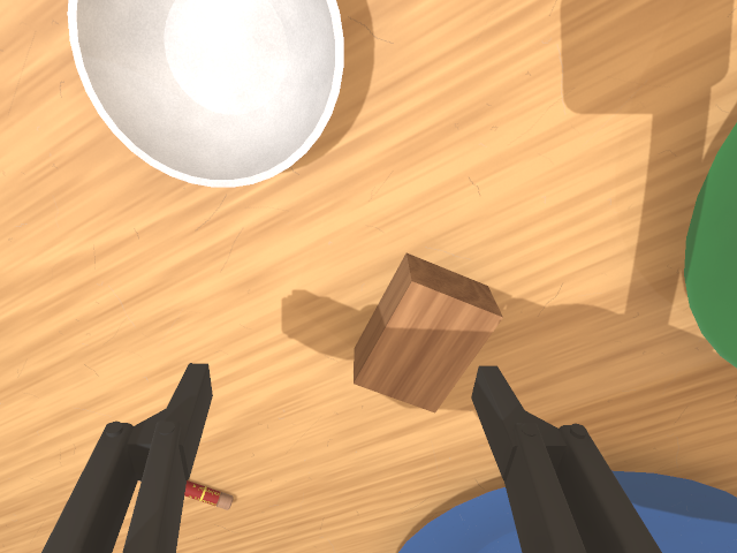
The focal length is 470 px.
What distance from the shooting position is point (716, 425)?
0.285 meters

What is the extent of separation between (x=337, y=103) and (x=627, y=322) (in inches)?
7.14

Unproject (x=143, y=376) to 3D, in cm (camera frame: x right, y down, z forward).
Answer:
(-13.2, 5.8, 26.4)

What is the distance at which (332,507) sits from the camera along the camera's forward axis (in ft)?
1.048

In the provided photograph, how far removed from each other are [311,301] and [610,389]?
0.174 metres

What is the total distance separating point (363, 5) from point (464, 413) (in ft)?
0.711

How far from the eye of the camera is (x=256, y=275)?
0.768 feet

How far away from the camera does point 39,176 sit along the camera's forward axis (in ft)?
0.681

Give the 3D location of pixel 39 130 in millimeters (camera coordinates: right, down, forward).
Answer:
(-147, -65, 198)

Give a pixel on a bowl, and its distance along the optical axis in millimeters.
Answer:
(211,81), 187 millimeters

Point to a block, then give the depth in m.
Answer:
(424, 333), 0.217 m

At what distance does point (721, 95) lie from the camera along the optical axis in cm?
19.9

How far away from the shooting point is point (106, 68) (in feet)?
0.548

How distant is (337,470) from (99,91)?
0.250 metres

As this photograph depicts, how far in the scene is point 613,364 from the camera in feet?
0.864

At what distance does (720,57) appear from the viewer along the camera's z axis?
7.59 inches
